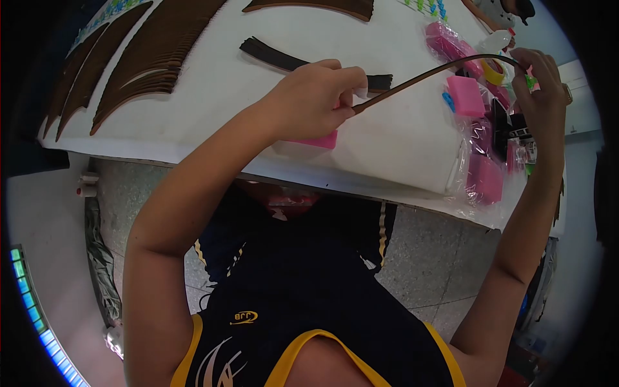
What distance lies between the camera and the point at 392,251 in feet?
3.574

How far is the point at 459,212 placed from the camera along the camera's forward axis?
1.214 ft

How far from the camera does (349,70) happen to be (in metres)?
0.183

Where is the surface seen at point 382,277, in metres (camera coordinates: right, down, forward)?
(0.449, 0.501, 1.073)

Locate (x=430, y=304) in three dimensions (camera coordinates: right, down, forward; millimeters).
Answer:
(912, 812, 1107)

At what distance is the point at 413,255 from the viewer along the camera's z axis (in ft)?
3.600

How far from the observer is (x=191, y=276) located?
3.182 feet

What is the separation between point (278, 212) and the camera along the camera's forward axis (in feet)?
1.959

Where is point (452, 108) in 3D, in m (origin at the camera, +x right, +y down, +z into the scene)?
(0.343, -0.209, 0.344)

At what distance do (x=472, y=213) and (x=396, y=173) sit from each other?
0.240 meters

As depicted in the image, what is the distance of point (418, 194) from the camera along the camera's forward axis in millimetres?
377

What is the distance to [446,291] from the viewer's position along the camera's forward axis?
1114 mm

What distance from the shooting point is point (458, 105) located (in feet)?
1.078
